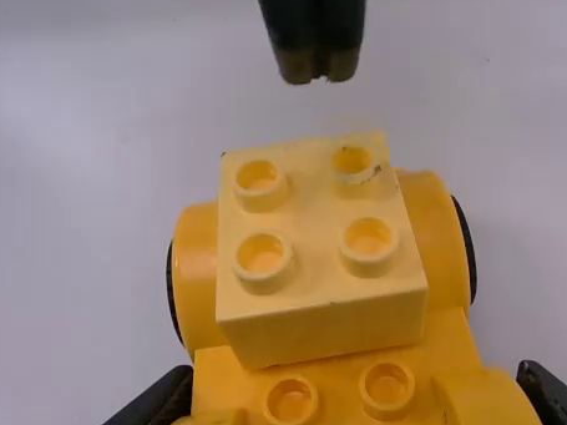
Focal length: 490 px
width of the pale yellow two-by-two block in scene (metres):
0.033
